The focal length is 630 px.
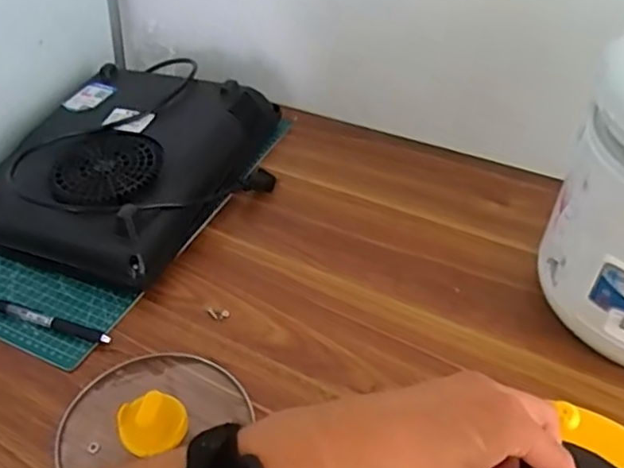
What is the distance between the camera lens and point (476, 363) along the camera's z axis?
22.39 inches

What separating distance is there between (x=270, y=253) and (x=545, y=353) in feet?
0.897

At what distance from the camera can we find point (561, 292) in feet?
1.844

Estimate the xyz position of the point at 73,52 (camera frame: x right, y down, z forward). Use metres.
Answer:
(-0.325, -0.247, 0.856)

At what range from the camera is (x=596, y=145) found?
0.504 metres

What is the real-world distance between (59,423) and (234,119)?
0.417 metres

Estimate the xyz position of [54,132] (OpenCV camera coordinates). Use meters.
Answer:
(-0.315, -0.125, 0.757)

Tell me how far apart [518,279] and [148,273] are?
1.167 feet

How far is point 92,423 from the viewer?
1.775 ft

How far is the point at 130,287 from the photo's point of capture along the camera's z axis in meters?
0.610

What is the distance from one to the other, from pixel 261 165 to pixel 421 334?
289 millimetres

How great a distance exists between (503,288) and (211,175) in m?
0.329

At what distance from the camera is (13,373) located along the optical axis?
1.819 ft

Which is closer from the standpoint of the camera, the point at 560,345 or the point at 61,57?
the point at 560,345

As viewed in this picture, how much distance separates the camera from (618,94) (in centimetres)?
47.5

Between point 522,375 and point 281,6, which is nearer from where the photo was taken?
point 522,375

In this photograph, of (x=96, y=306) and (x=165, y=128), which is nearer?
(x=96, y=306)

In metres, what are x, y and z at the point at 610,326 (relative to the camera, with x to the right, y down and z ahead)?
(0.231, 0.075, 0.527)

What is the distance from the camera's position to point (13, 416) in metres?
0.516

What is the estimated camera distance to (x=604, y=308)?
52.1 cm

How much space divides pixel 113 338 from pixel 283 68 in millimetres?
487

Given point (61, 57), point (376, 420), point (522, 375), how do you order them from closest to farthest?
point (376, 420) < point (522, 375) < point (61, 57)

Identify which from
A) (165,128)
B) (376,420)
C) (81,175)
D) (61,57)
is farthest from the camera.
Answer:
(61,57)
